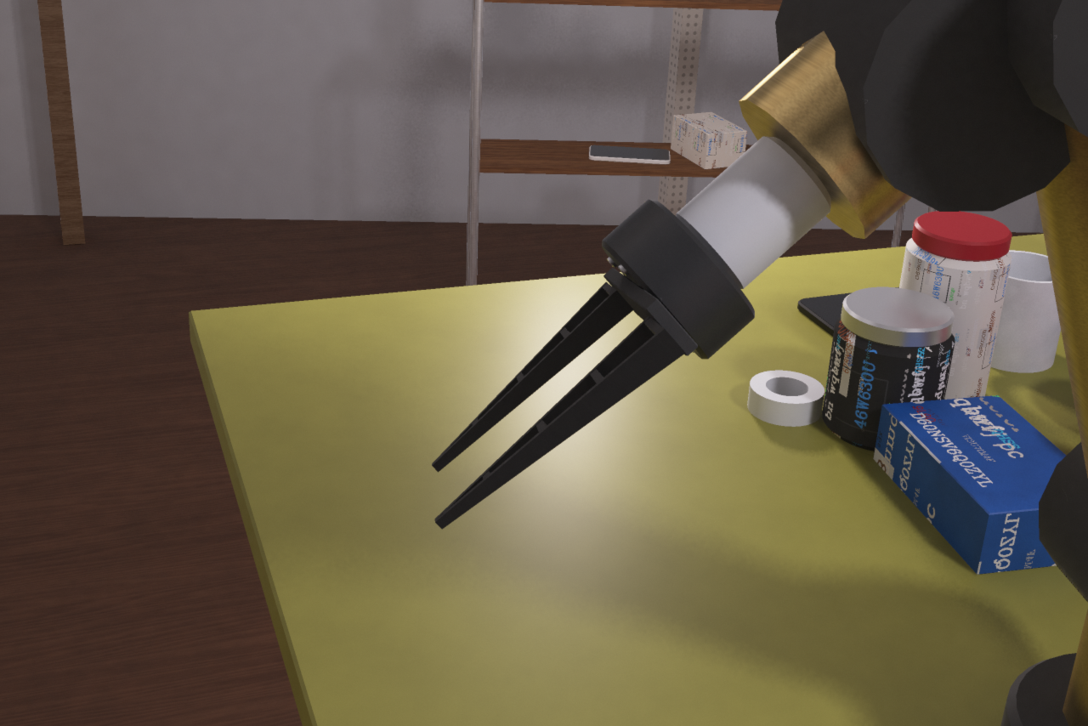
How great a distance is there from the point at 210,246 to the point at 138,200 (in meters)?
0.31

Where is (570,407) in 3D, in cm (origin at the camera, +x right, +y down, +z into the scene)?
(1.0, 1.6, 52.8)

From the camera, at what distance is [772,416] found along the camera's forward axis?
1070mm

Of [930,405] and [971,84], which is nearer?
[971,84]

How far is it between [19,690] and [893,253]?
4.887ft

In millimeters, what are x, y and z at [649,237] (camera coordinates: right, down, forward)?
(41, -49, 567)

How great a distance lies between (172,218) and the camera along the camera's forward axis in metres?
4.00

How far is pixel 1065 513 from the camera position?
69.6cm

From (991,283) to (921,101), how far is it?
550 millimetres

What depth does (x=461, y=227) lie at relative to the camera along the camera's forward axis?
4040mm

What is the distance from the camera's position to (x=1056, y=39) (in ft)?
1.63

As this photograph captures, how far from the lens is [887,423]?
1.00 meters

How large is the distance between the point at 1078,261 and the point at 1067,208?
24mm

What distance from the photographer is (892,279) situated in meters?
1.34

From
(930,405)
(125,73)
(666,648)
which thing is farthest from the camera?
(125,73)

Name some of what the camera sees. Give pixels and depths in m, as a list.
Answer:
- jar (885, 359): 1.004 m

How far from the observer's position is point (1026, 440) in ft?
3.18

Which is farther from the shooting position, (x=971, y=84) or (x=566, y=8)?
(x=566, y=8)
